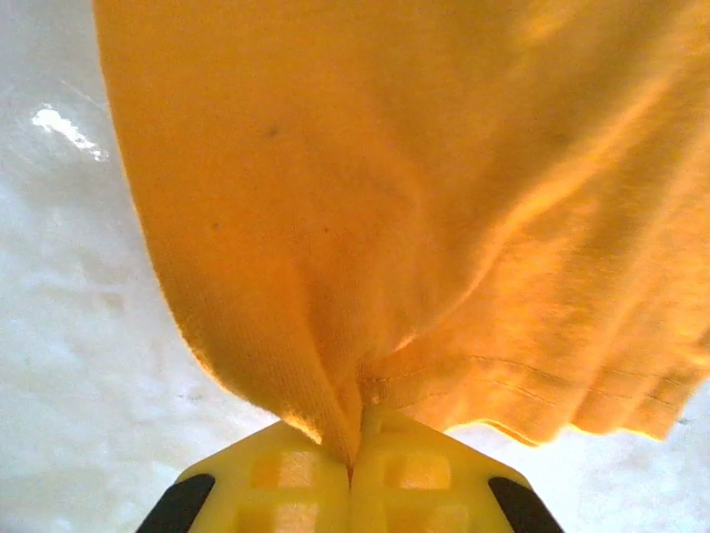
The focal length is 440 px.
How far away does the spot at 190,43 sit from the point where this was shot, in centimetres?
=> Approximately 7.2 centimeters.
From where the camera is, is the spot at 531,342 the more distant one compared to the spot at 128,177?
=> Yes.
The spot at 531,342 from the spot at 216,488, distance, in centimetres?
=> Approximately 8.5 centimeters.
distance camera the spot at 260,366
Use centimetres.
=> Approximately 8.6 centimeters.
Where along the depth axis is the spot at 138,174, counting from the camera, in centimetres?
=> Approximately 8.0 centimeters.
How far is the spot at 216,488 from where the picture was taken, in centimetres?
=> Approximately 6.1 centimeters.
Distance of the spot at 466,470 from the lens, in centimetres?
=> Approximately 6.6 centimeters.
